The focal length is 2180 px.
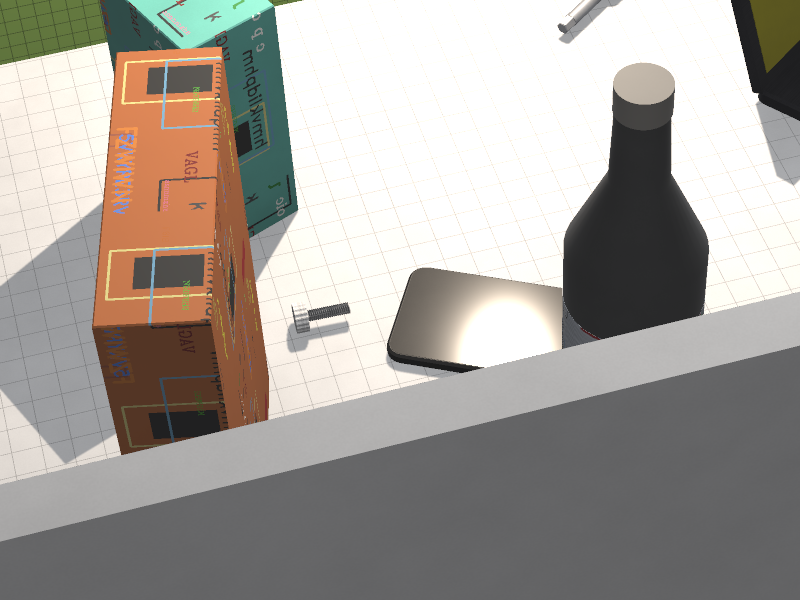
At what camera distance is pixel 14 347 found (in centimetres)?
136.2

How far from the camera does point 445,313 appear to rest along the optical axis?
1.353m

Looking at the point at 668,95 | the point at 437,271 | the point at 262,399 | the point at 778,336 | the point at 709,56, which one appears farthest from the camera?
the point at 709,56

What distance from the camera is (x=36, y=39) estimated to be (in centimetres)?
182.2

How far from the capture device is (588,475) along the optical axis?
66.7cm

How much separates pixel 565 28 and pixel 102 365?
597 millimetres

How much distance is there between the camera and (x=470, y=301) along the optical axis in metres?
1.359

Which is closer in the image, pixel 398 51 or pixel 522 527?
pixel 522 527

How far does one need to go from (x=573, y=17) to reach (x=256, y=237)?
0.287 meters

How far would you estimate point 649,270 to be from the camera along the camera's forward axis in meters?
1.110

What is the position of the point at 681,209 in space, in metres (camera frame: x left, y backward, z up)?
(-0.143, -1.109, 0.046)

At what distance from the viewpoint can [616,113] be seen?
1.062m

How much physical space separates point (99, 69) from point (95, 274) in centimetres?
19.6

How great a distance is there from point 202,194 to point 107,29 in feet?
1.084

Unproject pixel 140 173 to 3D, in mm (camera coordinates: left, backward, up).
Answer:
(128, -1073, 62)

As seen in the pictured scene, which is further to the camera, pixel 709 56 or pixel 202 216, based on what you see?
pixel 709 56

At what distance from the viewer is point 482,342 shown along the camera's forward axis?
4.383 feet
